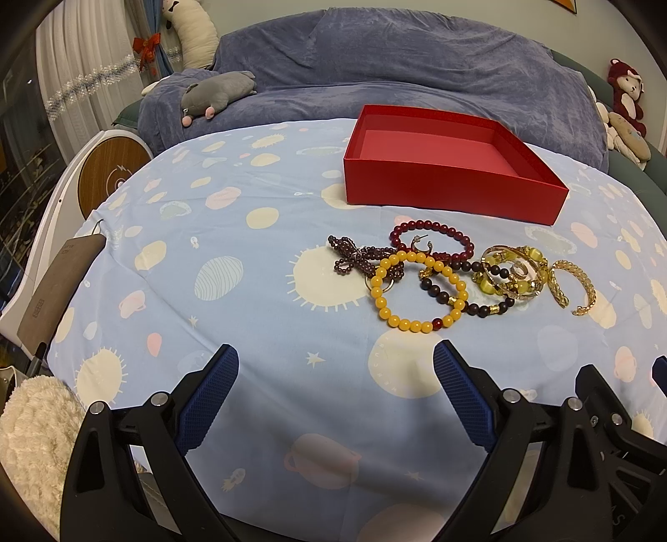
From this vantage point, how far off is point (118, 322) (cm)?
That's 17.2 cm.
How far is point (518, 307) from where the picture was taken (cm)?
That's 15.5 cm.
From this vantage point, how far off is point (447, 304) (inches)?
That's 6.5 in.
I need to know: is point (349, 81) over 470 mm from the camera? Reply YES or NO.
YES
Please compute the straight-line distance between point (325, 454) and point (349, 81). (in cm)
Roughly 135.1 cm in a straight line.
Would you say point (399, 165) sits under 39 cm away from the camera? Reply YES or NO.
YES
